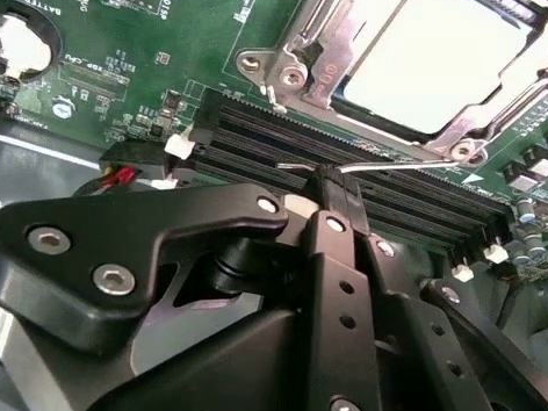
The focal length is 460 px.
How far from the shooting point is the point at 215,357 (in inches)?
2.80

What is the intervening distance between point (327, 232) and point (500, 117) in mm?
83

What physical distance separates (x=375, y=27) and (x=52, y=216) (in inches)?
3.80

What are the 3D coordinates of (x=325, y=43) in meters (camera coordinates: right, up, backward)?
(0.015, 0.046, -0.133)

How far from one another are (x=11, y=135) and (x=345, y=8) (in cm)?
12.7

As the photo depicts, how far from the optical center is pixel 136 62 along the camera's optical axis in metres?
0.149

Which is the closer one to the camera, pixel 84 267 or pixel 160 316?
pixel 84 267

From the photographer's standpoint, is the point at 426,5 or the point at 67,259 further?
the point at 426,5

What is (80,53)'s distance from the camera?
0.486ft

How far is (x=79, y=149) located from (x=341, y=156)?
0.329 ft

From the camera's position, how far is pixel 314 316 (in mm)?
81

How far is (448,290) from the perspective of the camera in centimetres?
11.9

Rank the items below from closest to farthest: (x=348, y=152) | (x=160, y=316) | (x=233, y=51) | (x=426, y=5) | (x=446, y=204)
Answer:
1. (x=160, y=316)
2. (x=426, y=5)
3. (x=233, y=51)
4. (x=348, y=152)
5. (x=446, y=204)

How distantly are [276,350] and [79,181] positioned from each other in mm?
126

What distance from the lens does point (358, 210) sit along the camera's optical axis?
0.142 meters

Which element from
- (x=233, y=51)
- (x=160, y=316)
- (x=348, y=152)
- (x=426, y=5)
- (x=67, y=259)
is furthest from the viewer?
(x=348, y=152)

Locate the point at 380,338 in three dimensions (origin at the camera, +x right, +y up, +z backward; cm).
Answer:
(2.3, -2.9, -9.8)

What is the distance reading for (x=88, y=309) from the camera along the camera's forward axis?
66mm

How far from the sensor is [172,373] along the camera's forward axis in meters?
0.065

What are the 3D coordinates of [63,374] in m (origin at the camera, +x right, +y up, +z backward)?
(-0.030, -0.024, -0.065)

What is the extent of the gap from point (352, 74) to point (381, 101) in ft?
0.046

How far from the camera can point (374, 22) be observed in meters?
0.127

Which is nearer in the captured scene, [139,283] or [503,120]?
[139,283]
